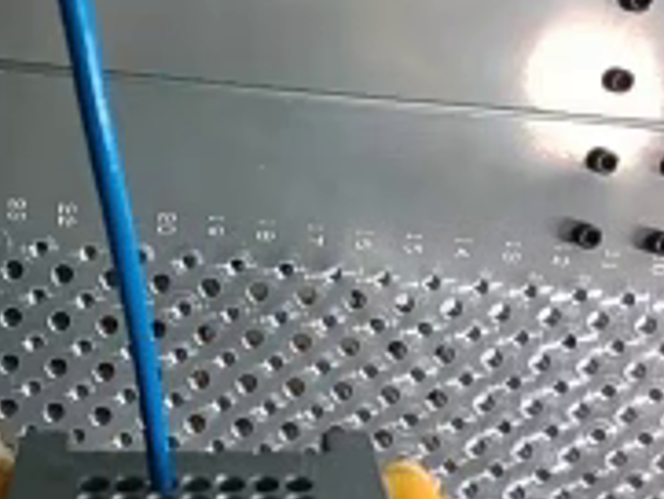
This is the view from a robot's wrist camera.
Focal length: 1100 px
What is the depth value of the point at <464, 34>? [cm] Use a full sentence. The range from the camera to the point at <464, 34> is 43.8 centimeters.
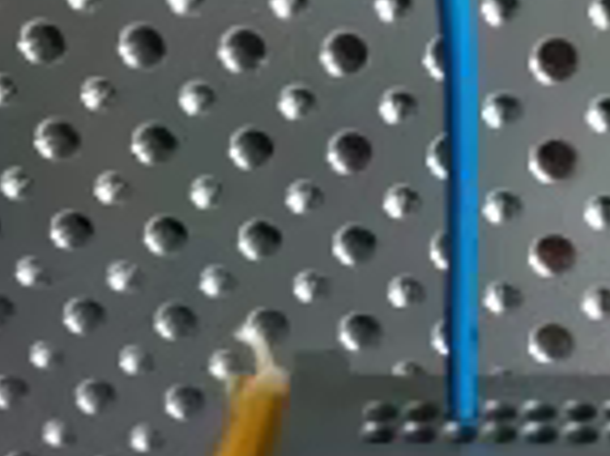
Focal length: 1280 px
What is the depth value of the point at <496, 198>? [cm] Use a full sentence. The range from the camera to the point at <496, 198> is 25.5 centimeters.
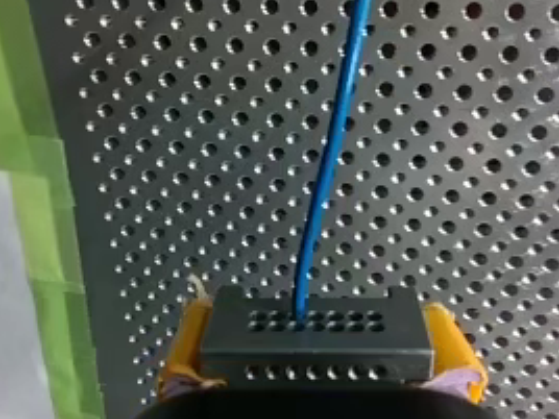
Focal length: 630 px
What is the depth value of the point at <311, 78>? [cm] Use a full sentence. The range from the camera to the point at <311, 78> is 33.8 centimeters.
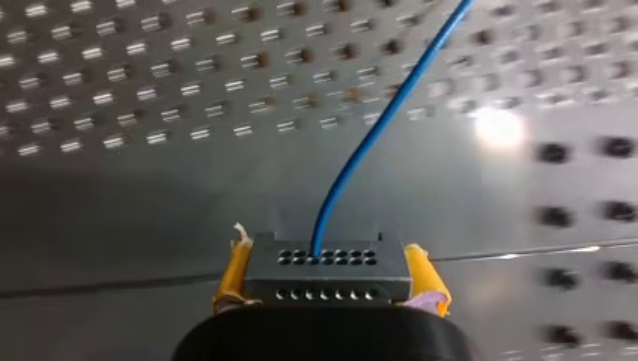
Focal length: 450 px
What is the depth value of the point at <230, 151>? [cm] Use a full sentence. The range from the camera to the point at <230, 151> is 20.8 centimeters.
